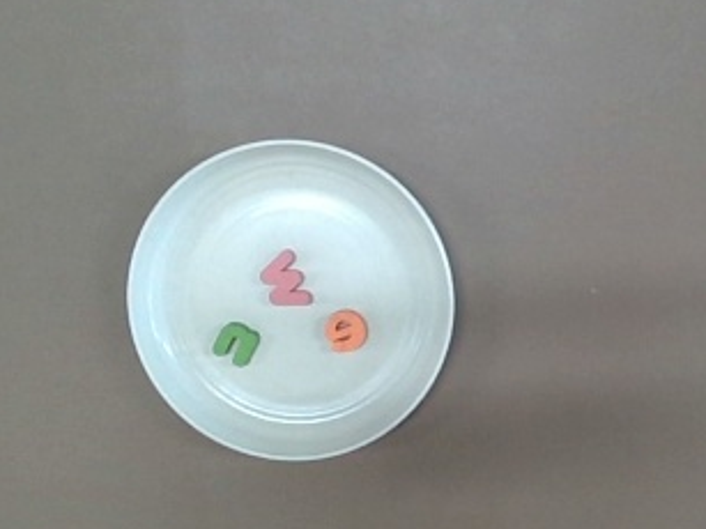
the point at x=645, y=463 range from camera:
0.553 m
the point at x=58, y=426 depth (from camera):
0.599 m
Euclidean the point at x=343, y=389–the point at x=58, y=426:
0.190 m
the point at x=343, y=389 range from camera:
0.568 m
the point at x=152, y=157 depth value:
0.568 m
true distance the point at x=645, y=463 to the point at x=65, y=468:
0.377 m
